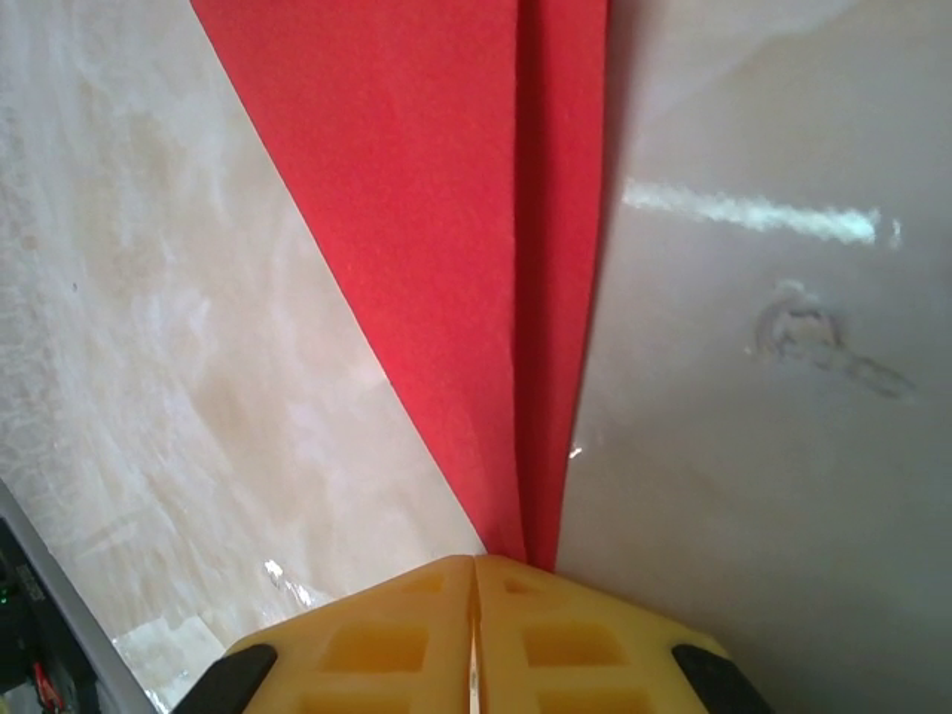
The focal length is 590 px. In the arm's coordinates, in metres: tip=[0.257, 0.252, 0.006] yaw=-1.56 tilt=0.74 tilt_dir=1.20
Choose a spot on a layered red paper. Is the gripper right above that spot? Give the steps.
Layered red paper: at (427, 127)
Spot straight below the gripper: (483, 582)
Gap right in the image ≈ -0.006 m
Gap up in the image ≈ 0.069 m
Image right, in the arm's axes = (cos(yaw), sin(yaw)) = (cos(-1.56), sin(-1.56)) = (0.011, -1.000)
Image up, in the arm's axes = (-sin(yaw), cos(yaw)) = (1.000, 0.011)
Move = gap right × image right + gap up × image up = -0.006 × (0.011, -1.000) + 0.069 × (1.000, 0.011) = (0.069, 0.007) m
New position = tip + move = (0.257, 0.252) + (0.069, 0.007) = (0.326, 0.259) m
Length of the move = √(0.069² + 0.007²) = 0.069 m
Lined up (within 0.02 m)? 0.069 ≥ 0.02, so no
